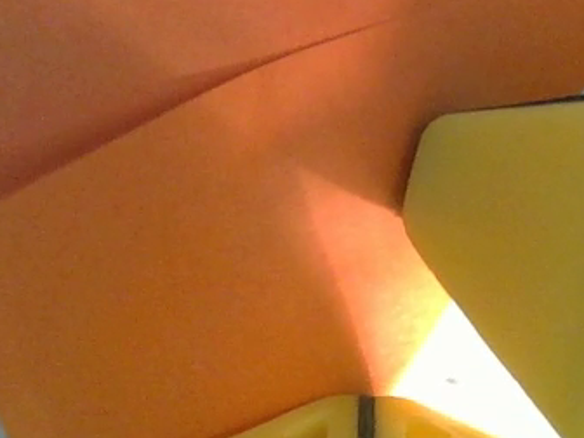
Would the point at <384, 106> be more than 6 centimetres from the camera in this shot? yes
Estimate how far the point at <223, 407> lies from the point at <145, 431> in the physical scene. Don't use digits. one centimetre
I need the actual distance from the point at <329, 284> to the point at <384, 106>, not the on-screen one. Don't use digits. two centimetres
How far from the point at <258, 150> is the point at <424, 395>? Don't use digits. five centimetres
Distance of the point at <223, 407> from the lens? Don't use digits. eight centimetres
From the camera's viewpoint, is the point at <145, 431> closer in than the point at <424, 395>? yes
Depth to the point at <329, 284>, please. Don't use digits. eight centimetres
